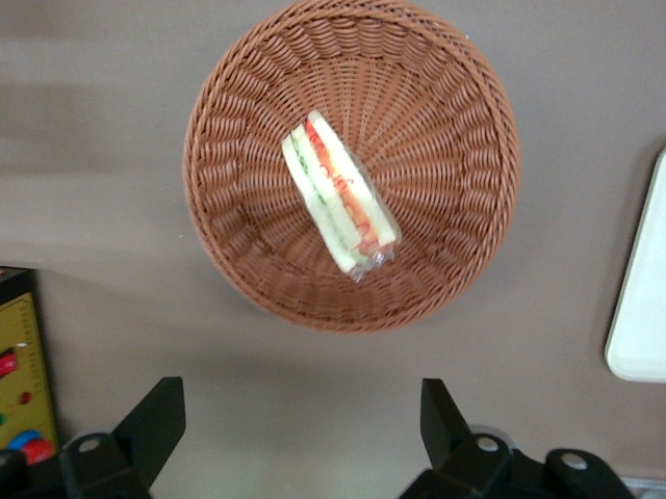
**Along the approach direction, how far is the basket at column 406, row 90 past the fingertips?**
0.229 meters

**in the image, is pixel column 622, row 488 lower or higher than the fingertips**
lower

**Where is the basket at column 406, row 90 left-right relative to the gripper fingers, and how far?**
right by 0.077 meters

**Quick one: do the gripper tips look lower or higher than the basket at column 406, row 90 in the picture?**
lower

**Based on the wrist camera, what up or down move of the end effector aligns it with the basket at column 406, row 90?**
up by 0.165 meters

